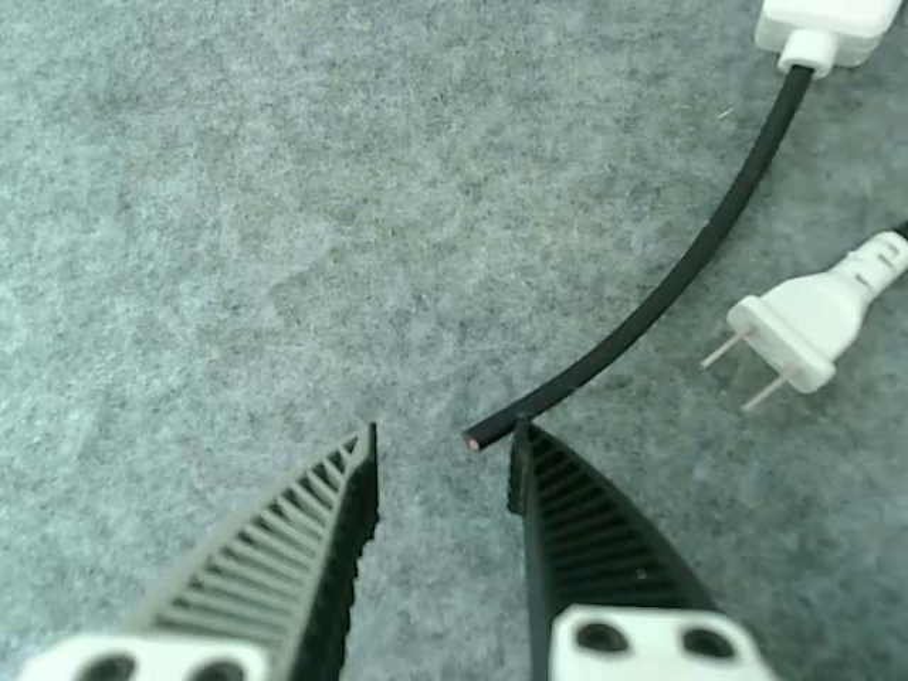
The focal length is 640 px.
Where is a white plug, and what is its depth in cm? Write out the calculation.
Location: (805, 322)
Opposite edges: (793, 279), (835, 366)
Apparent size = √((835 - 793)² + (366 - 279)²) = 97 px
Actual size ≈ 2.0 cm
Depth = focal length × actual size / apparent size = 640 × 2.0 / 97 = 13.2 cm
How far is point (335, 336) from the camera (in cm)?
17.0
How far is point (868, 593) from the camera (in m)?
0.13
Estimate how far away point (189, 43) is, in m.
0.21
